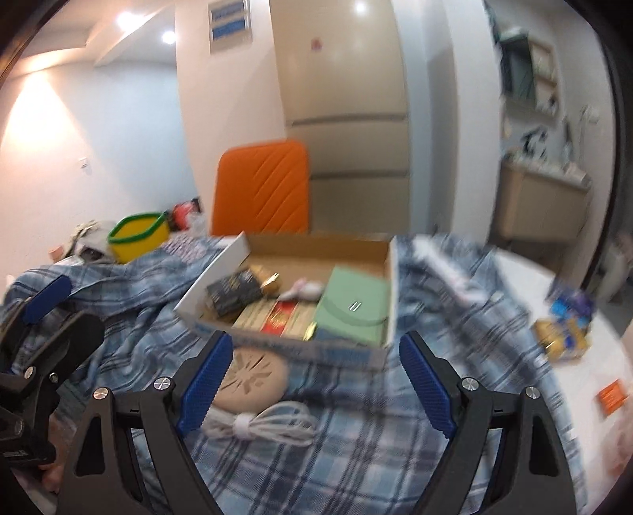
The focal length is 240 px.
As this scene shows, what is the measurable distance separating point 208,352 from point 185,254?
1.300 ft

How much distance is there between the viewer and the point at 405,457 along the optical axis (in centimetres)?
13.6

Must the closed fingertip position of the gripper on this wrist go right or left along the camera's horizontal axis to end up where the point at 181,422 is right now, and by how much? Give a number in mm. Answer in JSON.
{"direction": "left", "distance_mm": 43}

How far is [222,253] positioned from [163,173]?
319.3 centimetres

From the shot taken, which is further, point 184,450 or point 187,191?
point 187,191

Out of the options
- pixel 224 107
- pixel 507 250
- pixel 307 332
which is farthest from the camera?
pixel 507 250

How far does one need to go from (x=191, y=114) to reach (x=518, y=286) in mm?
1993

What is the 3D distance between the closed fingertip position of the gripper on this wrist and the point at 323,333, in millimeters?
97

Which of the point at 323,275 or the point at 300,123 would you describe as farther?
the point at 300,123

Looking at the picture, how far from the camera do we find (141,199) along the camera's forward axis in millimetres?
2369

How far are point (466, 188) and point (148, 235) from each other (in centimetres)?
125.1

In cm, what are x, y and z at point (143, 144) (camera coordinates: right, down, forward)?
(-216.2, -153.2, 216.9)

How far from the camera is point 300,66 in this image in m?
0.743

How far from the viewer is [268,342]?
8.91 inches

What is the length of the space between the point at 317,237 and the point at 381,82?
83.1 centimetres

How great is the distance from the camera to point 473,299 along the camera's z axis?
0.755 ft

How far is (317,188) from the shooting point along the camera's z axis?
1.048 m

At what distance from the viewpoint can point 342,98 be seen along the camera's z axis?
808mm

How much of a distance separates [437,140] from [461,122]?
34.2 centimetres

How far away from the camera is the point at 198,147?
149.6 cm

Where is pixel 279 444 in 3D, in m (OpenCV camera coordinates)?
(-0.030, 0.144, 0.158)

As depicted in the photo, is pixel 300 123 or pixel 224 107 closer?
pixel 300 123

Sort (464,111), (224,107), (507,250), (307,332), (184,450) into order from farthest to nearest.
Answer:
(507,250)
(224,107)
(464,111)
(307,332)
(184,450)

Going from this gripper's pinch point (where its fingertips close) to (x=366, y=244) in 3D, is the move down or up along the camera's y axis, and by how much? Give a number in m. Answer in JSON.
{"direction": "up", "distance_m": 0.069}

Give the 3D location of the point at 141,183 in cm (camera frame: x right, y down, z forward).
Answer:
(-218.1, -103.8, 230.8)

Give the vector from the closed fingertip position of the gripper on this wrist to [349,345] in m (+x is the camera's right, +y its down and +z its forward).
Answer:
(0.027, 0.031, 0.072)

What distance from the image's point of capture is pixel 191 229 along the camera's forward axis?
2394 millimetres
